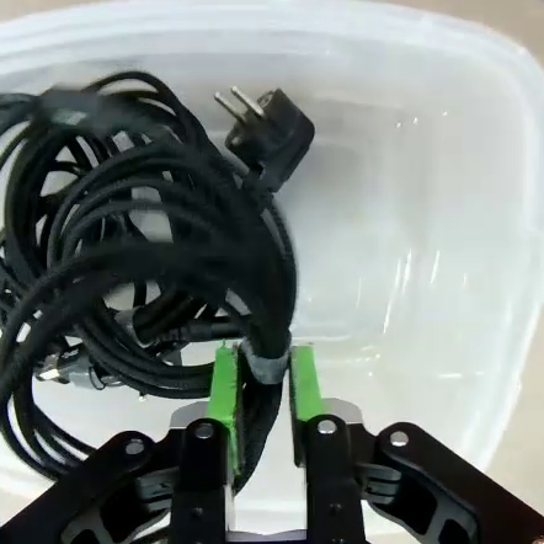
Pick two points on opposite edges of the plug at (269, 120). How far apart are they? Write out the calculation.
Actual size ≈ 3.4 cm
Edge pixels: (234, 153), (291, 100)
Size in pixels = √((291 - 234)² + (153 - 100)²) = 78 px
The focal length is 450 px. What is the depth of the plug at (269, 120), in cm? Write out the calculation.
Distance = focal length × actual size / size in pixels = 450 × 3.4 / 78 = 19.6 cm
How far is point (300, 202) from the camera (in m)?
0.243
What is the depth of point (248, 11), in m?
0.114
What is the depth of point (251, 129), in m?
0.187
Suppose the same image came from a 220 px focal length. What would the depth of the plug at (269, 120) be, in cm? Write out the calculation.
Distance = focal length × actual size / size in pixels = 220 × 3.4 / 78 = 9.6 cm
